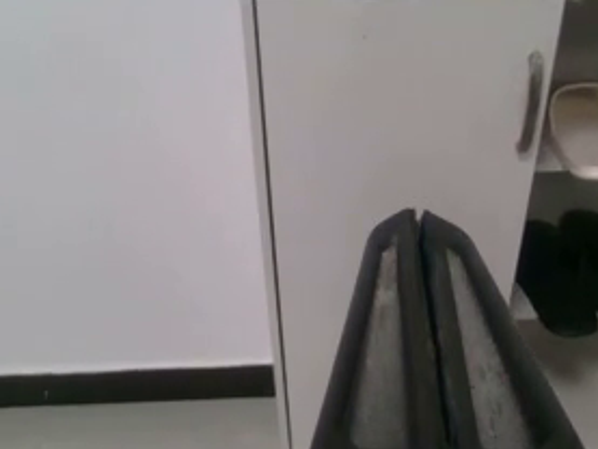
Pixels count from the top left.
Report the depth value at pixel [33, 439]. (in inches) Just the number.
44.2

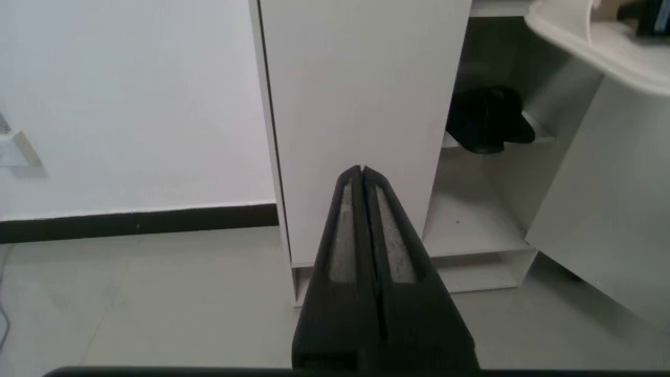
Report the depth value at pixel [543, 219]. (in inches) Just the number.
24.9

